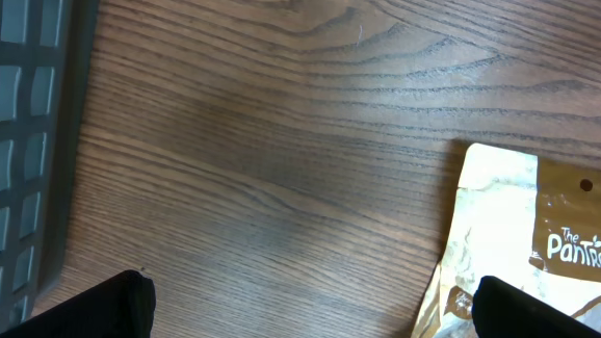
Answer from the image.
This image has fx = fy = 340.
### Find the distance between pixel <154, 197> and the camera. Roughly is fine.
10 inches.

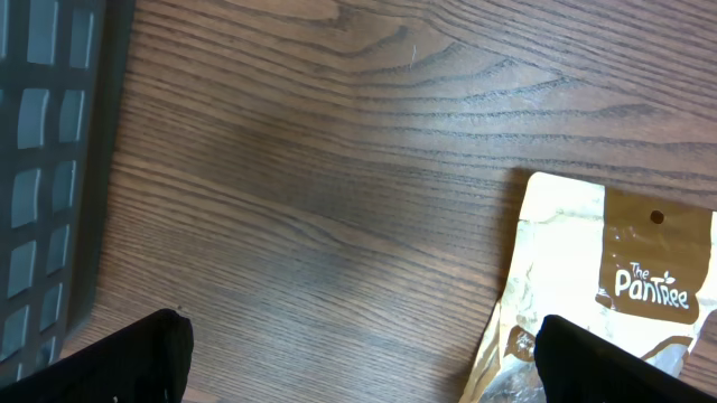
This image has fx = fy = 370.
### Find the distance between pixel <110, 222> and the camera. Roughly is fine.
10 inches.

